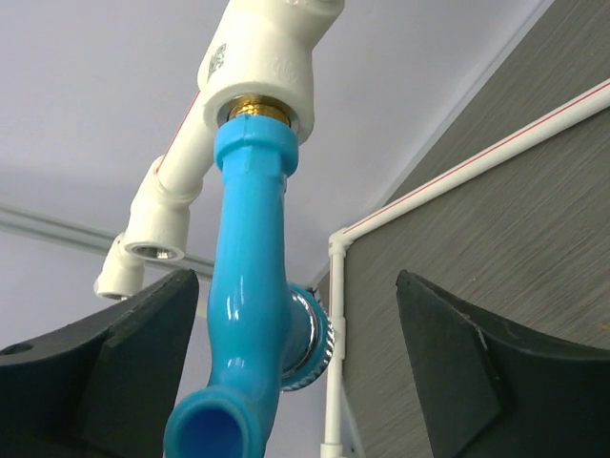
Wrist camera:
Input: If the blue faucet at pixel (270, 329) is tapped gently on its left side as the camera sees it, so it shifts a bit, are the white pipe at pixel (594, 100) and the blue faucet at pixel (270, 329) further apart or closer together afterwards?
Output: closer together
Input: To touch the white pipe at pixel (594, 100) and then the blue faucet at pixel (270, 329), should the gripper travel to the left or right?
Output: left
Input: Does reaching the blue faucet at pixel (270, 329) with the camera take a longer move than reaching the white pipe at pixel (594, 100)?
Output: no
